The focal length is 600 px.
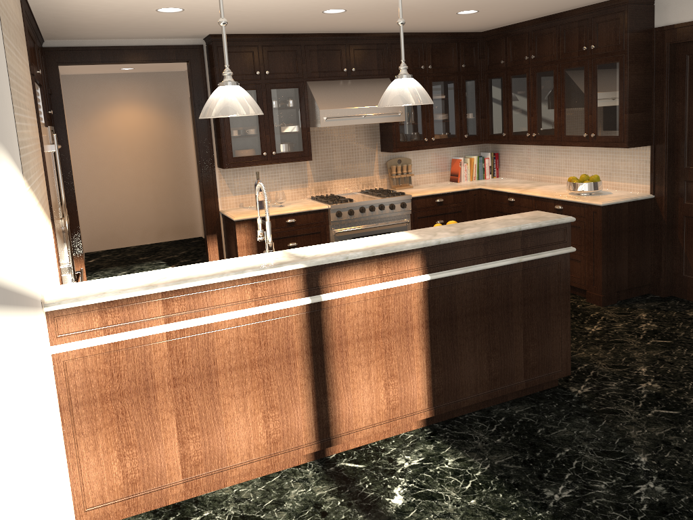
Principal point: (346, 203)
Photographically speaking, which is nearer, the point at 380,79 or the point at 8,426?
the point at 8,426

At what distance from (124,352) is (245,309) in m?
0.55

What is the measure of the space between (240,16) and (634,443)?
391 cm

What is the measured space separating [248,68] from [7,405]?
15.4 feet

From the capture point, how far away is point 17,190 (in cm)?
209

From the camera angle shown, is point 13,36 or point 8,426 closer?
point 8,426

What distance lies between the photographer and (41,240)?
8.96 feet

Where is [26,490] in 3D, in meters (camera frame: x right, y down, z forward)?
(-0.79, 0.70, 1.46)

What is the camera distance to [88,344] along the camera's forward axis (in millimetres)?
2531

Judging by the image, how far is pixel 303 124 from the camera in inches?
236

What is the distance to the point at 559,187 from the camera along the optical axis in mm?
6066

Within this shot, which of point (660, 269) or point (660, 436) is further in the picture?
point (660, 269)

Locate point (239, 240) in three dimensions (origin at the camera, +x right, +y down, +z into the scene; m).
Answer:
(-0.99, 0.34, 5.54)

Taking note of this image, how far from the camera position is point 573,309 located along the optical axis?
5126 millimetres

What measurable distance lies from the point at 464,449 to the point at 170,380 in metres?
1.57

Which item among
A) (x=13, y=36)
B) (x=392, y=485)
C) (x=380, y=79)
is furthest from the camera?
(x=380, y=79)

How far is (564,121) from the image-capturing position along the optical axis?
573 centimetres

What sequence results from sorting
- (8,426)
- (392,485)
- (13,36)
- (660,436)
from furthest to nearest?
(660,436)
(392,485)
(13,36)
(8,426)

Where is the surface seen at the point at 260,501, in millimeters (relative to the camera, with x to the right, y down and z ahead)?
(-406, 1411, 2831)

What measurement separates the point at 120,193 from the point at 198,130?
12.2ft

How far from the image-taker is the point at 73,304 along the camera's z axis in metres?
2.49

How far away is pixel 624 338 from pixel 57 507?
154 inches

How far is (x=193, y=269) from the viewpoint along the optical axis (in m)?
2.87
